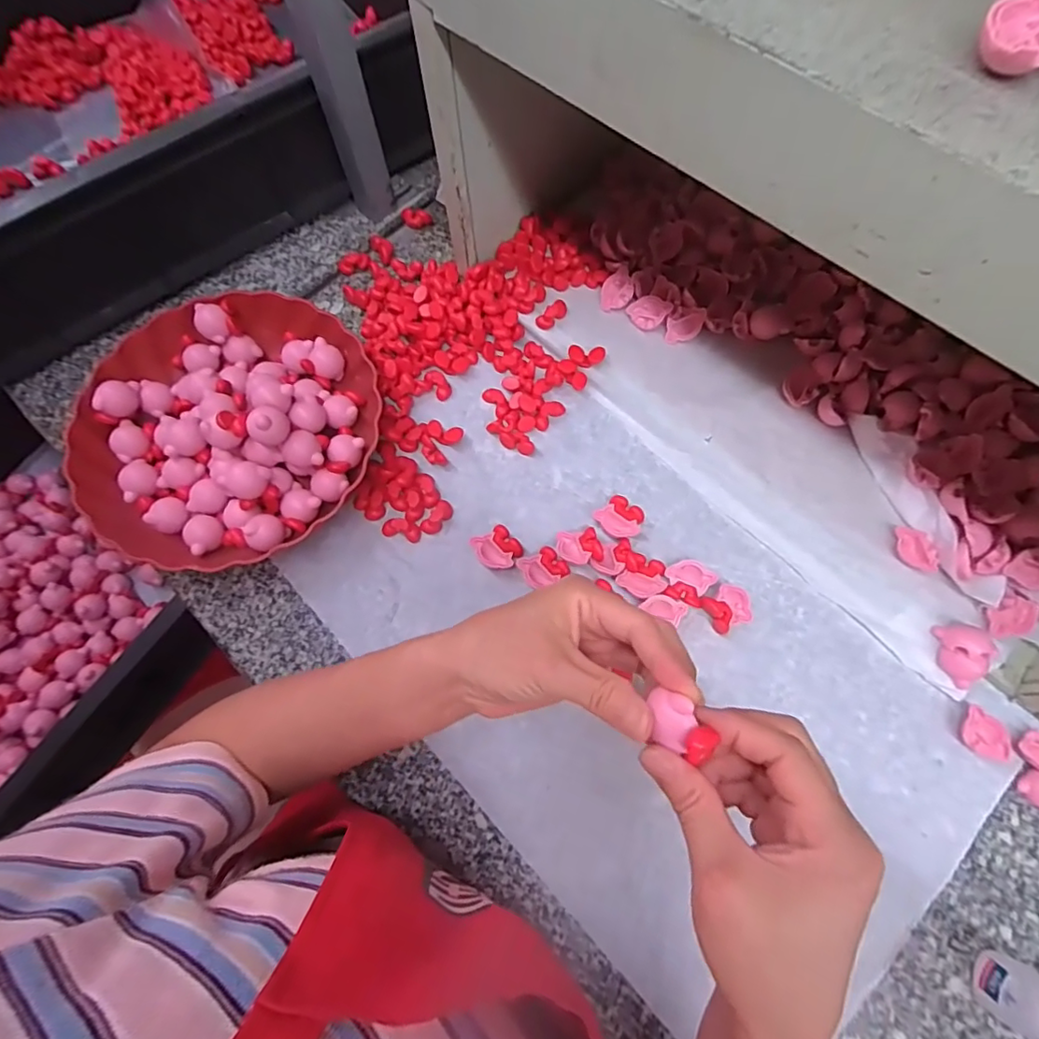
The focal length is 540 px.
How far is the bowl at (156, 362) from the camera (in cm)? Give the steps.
Endpoints: (64, 436), (378, 436)
Physical size ≈ 25.7 cm
Size in pixels = 378 − 64 = 314 px
Distance = focal length × physical size ÷ size in pixels = 540 × 25.7 ÷ 314 = 44.2 cm
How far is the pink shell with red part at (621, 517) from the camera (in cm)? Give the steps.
Endpoints: (608, 501), (638, 534)
Physical size ≈ 3.7 cm
Size in pixels = √((638 − 608)² + (534 − 501)²) = 45 px
Distance = focal length × physical size ÷ size in pixels = 540 × 3.7 ÷ 45 = 44.4 cm
